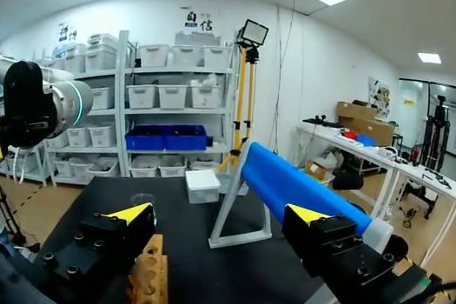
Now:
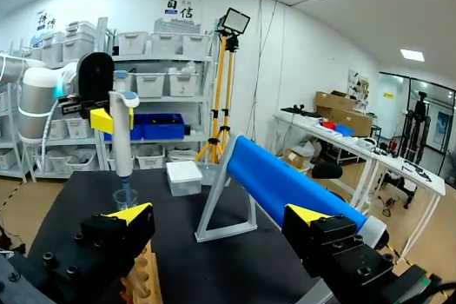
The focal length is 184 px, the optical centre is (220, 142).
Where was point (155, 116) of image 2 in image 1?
[178, 128]
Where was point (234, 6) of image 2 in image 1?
[252, 17]
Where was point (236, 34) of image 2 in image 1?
[256, 45]
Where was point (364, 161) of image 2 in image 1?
[385, 171]
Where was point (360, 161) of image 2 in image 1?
[382, 172]
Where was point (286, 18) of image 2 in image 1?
[304, 28]
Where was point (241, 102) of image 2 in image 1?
[263, 113]
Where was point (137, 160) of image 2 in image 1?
[159, 170]
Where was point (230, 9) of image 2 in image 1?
[248, 21]
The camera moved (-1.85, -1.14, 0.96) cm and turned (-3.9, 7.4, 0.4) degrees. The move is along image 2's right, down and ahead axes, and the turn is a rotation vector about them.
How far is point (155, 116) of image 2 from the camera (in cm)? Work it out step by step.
Match in image 1: (178, 128)
Lens distortion: small
Without the rotation = (178, 128) rotated by (3.9, -7.4, -0.4) degrees = (151, 115)
Parallax in x = 151 − 155 = -4 px, too small to triangulate
Depth by eye ≈ 216.2 cm
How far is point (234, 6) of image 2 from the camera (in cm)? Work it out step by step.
Match in image 1: (252, 17)
Lens distortion: too large to triangulate
Depth by eye ≈ 206.3 cm
